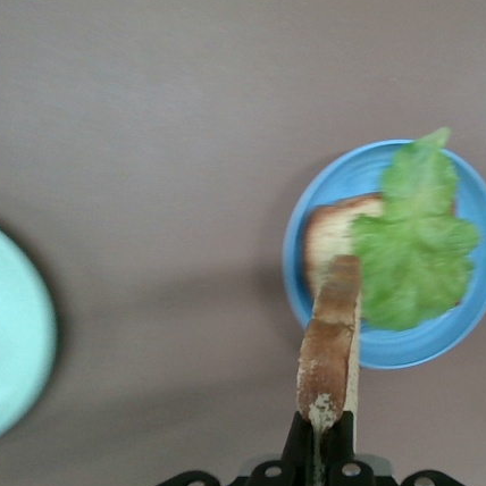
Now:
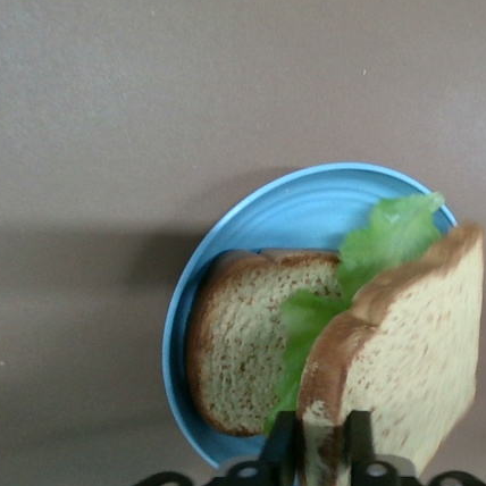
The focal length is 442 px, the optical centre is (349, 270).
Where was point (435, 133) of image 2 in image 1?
[451, 110]
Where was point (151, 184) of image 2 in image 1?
[266, 173]
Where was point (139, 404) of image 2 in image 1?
[272, 313]
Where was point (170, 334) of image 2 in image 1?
[287, 262]
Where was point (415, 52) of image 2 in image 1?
[427, 56]
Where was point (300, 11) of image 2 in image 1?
[342, 48]
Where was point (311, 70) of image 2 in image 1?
[355, 84]
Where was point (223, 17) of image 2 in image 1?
[295, 64]
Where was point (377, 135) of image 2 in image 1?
[407, 119]
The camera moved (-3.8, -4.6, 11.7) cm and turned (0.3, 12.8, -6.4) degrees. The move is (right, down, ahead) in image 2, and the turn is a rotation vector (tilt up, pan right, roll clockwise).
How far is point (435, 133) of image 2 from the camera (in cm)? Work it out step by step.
Same point in image 1: (451, 110)
Lens distortion: small
Without the rotation = (451, 110) rotated by (-0.3, -12.8, 6.4) degrees = (367, 124)
Parallax in x = 367 - 435 = -68 px
Pixels from centre = 367 - 349 = 18 px
Depth = (focal length * move right - pixels from centre * move ahead) / parallax = (442 * (-3.8) - 18 * 11.7) / (-68) = (-1679.6 - 210.6) / (-68) = -1890.2 / (-68) = 27.8 cm
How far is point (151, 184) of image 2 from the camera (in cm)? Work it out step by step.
Same point in image 1: (266, 173)
Lens distortion: small
Without the rotation = (266, 173) rotated by (-0.3, -12.8, 6.4) degrees = (170, 154)
Parallax in y = 154 - 184 = -30 px
Pixels from centre = 154 - 270 = -116 px
Depth = (focal length * move down - pixels from centre * move ahead) / parallax = (442 * (-4.6) - (-116) * 11.7) / (-30) = (-2033.2 - (-1357.2)) / (-30) = -676 / (-30) = 22.5 cm
